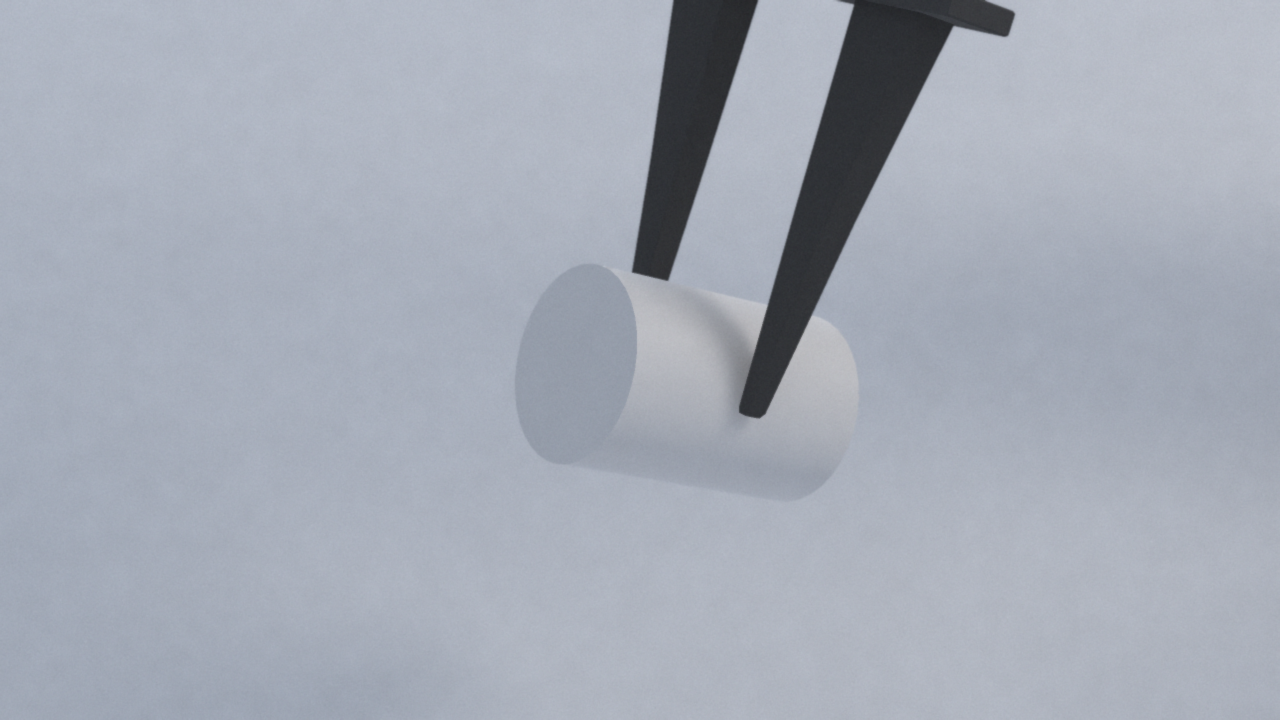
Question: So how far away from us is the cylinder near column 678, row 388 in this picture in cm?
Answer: 51.8 cm

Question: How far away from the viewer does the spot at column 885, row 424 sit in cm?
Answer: 70.9 cm

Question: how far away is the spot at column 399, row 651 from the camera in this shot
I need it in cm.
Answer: 62.7 cm

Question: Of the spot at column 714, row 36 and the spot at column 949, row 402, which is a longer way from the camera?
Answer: the spot at column 949, row 402

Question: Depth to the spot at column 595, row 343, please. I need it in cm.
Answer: 52.3 cm

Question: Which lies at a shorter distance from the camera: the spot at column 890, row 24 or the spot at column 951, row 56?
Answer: the spot at column 890, row 24

